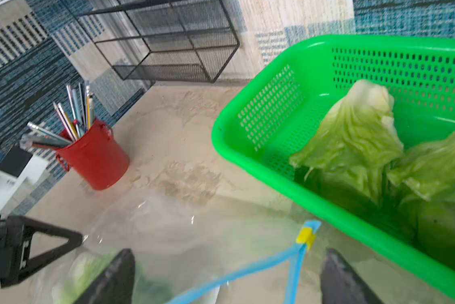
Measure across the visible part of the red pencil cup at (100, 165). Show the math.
Physical size ~ 11.1 cm
Edges: (79, 138), (113, 183)
Size in pixels = sqrt((113 - 79)**2 + (183 - 138)**2) = 56 px
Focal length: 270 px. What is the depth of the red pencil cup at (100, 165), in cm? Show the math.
Depth = focal length * physical size / size in pixels = 270 * 11.1 / 56 = 53.5 cm
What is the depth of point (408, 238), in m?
0.255
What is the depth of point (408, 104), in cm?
39.9
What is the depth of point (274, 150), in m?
0.446
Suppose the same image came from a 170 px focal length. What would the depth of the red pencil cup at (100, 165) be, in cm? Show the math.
Depth = focal length * physical size / size in pixels = 170 * 11.1 / 56 = 33.7 cm
